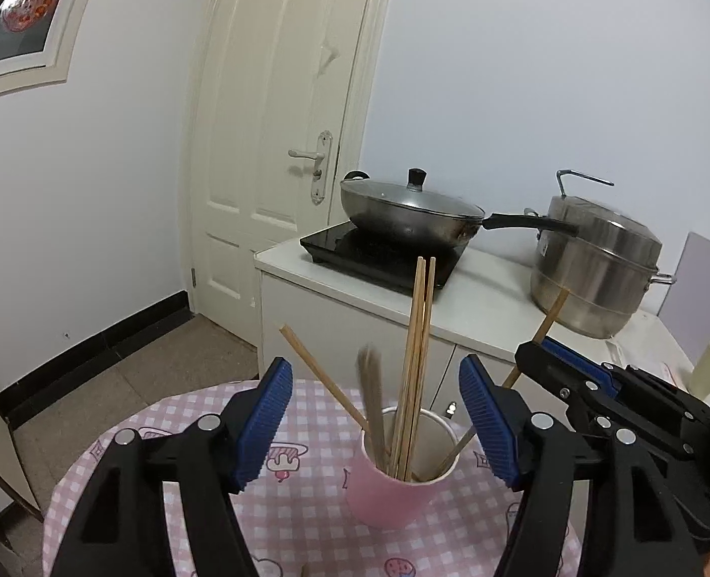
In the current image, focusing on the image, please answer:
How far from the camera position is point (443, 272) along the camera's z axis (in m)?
0.546

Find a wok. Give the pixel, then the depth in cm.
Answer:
[409, 212], 53.0 cm

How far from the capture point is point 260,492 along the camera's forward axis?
0.254 metres

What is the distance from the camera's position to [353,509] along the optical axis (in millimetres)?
243

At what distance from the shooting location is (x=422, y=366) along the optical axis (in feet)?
0.824

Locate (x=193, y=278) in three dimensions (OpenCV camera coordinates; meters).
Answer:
(-0.896, -0.051, 1.568)

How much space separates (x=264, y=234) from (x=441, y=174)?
2.414ft

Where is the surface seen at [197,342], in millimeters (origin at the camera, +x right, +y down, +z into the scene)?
(-814, 278, 1445)

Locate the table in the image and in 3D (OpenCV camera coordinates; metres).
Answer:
(306, 508), at (-0.051, 0.214, 0.247)

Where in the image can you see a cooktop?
[333, 245]

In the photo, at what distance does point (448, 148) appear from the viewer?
0.795 metres

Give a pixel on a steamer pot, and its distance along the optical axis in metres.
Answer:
[595, 268], 0.432 metres

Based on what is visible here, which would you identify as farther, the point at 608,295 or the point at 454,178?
the point at 454,178

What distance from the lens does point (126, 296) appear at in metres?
1.284

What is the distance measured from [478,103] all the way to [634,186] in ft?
1.686

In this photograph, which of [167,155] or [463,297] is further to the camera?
[167,155]

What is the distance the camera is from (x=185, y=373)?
123.6cm

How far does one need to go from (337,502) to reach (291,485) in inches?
1.98

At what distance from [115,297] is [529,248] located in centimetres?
176.9

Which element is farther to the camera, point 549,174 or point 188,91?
point 188,91

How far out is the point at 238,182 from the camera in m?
1.194

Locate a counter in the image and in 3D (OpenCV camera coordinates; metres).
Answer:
(485, 308), at (0.236, 0.037, 0.533)

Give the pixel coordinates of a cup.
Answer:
(399,479)
